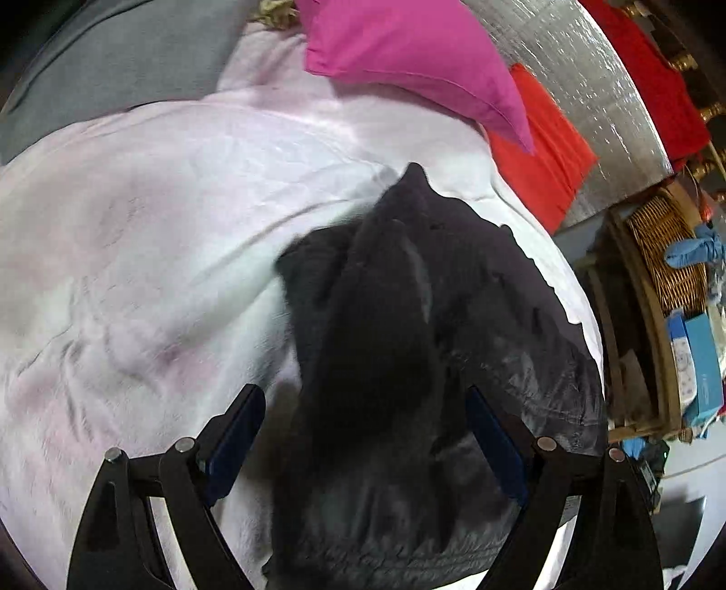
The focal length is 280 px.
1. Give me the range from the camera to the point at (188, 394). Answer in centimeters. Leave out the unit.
11.3
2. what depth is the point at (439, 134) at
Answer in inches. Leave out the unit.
11.6
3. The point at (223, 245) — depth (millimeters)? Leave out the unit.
152
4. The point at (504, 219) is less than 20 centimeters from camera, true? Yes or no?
no
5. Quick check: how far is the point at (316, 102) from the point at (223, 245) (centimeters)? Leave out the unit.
22.0
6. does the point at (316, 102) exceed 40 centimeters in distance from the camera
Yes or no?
no
